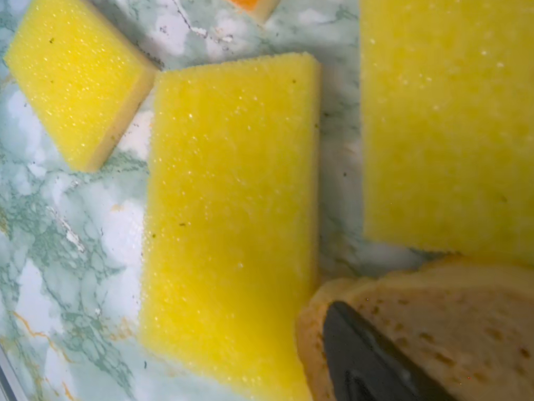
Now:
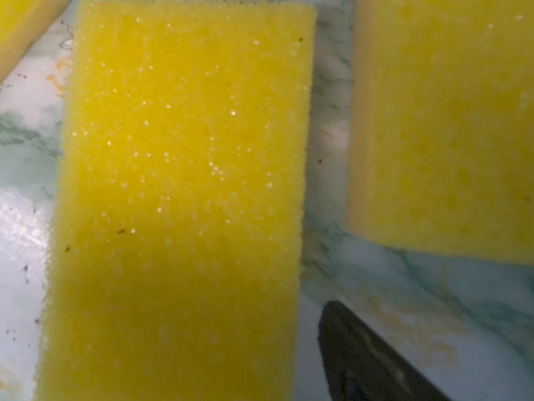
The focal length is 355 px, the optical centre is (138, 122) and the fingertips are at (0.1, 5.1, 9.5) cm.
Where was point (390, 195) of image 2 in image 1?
[387, 201]
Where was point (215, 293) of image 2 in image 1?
[241, 270]
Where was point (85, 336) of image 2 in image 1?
[164, 295]
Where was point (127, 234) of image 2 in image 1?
[186, 226]
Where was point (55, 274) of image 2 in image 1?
[147, 253]
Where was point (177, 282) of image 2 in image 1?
[217, 261]
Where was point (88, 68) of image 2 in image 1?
[161, 118]
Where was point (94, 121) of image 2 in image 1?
[165, 152]
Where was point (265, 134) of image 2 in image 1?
[272, 155]
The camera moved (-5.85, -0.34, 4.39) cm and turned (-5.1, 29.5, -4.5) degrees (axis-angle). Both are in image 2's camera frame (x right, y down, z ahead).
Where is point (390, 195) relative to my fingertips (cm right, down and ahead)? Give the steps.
In image 1: (387, 201)
Lens distortion: small
Without the rotation = (387, 201) rotated by (5.1, -29.5, 4.5) degrees = (167, 166)
Parallax in x = 167 - 390 = -223 px
Pixels from centre = 167 - 138 = 29 px
Depth = (focal length · move right - pixels from centre · move ahead) / parallax = (355 · (-5.85) - 29 · 4.39) / (-223) = (-2076.75 - 127.31) / (-223) = -2204.06 / (-223) = 9.9 cm
Right of the camera = (x - centre x) · depth / focal length = (390 - 138) · 9.9 / 355 = 7.0 cm
Down from the camera = (y - centre y) · depth / focal length = (195 - 122) · 9.9 / 355 = 2.0 cm
From the fingertips = (right, down, depth) - fingertips = (7.0, 2.0, 9.9) - (0.1, 5.1, 9.5) = (6.9, -3.1, 0.4) cm
Between the fingers? no
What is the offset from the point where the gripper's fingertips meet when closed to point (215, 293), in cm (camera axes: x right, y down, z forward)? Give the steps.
In image 1: (241, 270)
Lens distortion: small
Without the rotation = (241, 270) rotated by (5.1, -29.5, 4.5) degrees = (43, 233)
Parallax in x = 43 - 215 = -172 px
Pixels from centre = 43 - 138 = -95 px
Depth = (focal length · move right - pixels from centre · move ahead) / parallax = (355 · (-5.85) - (-95) · 4.39) / (-172) = (-2076.75 - (-417.05)) / (-172) = -1659.7 / (-172) = 9.6 cm
Right of the camera ≈ 2.1 cm
Down from the camera ≈ 4.3 cm
From the fingertips = (right, down, depth) - fingertips = (2.1, 4.3, 9.6) - (0.1, 5.1, 9.5) = (2.0, -0.8, 0.1) cm
Between the fingers? maybe
